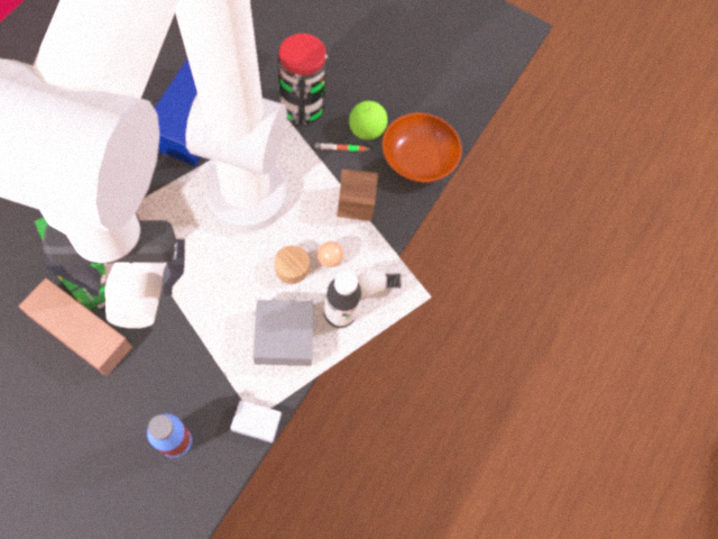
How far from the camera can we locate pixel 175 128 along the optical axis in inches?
43.81

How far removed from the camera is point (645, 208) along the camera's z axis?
2.133 meters

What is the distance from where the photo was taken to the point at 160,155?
3.808 feet

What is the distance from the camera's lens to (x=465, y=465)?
1.792 meters

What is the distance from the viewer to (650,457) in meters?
1.843

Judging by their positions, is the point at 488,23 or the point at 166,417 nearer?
the point at 166,417

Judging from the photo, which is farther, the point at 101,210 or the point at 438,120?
the point at 438,120

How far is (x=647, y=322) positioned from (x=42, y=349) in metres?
1.614

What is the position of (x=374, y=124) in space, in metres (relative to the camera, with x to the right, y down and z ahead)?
(0.025, -0.243, 1.159)

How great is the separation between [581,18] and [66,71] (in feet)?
7.431

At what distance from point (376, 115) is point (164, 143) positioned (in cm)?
35.4

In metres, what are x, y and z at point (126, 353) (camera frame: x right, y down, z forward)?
(-0.350, 0.126, 1.025)

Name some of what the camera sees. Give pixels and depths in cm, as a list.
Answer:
- ball (331, 254): 107.3 cm
- jar (302, 78): 108.6 cm
- cylinder (292, 264): 107.3 cm
- block (75, 327): 98.9 cm

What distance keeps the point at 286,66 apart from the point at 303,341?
428 millimetres

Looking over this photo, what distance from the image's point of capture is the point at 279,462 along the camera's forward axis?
5.752 ft

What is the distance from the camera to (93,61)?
19.17 inches

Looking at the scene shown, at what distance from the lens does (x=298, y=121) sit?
46.94 inches
